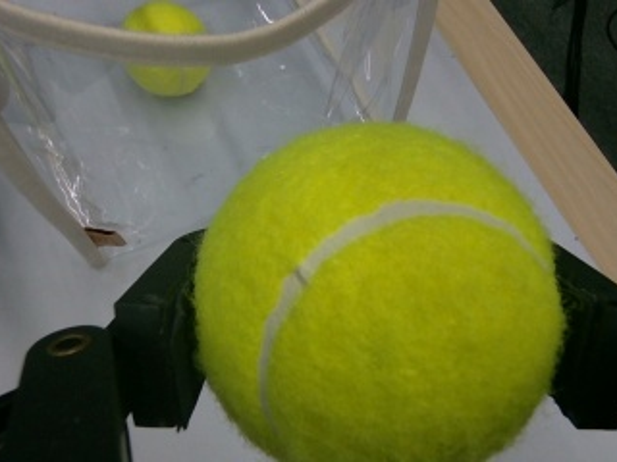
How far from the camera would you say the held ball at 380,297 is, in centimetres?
roughly 5.5cm
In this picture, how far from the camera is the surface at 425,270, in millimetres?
roughly 56mm
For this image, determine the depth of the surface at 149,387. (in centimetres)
roughly 7.2cm
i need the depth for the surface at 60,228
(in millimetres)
roughly 232mm
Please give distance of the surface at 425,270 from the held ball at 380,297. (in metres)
roughly 0.007m
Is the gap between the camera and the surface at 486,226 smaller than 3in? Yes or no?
yes
